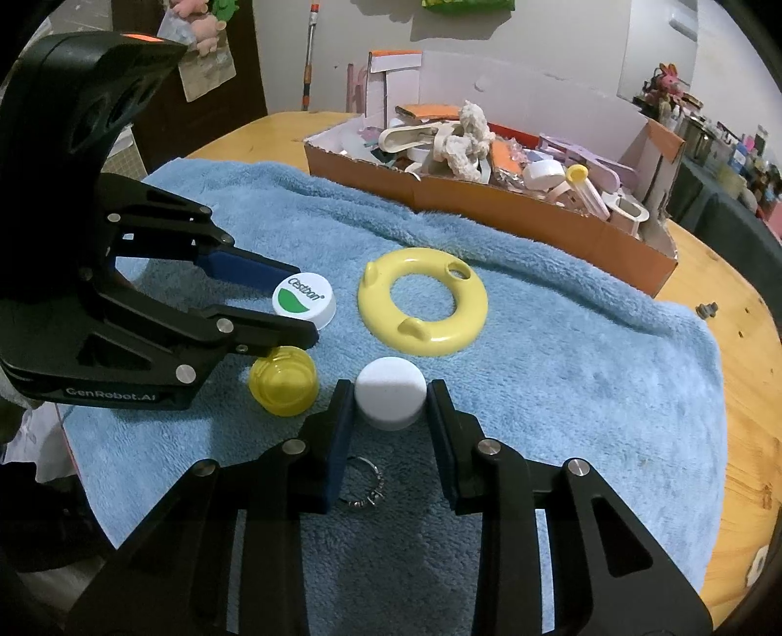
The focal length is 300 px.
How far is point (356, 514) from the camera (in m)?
0.095
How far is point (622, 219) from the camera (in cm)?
16.4
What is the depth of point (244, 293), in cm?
16.5
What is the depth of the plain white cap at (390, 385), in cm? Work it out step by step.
True span ≈ 3.0 cm
Edge pixels: (390, 356), (390, 431)
Span in the image = 431 - 356 = 75 px
Depth = focal length * true span / span in the image = 300 * 3.0 / 75 = 12.0 cm
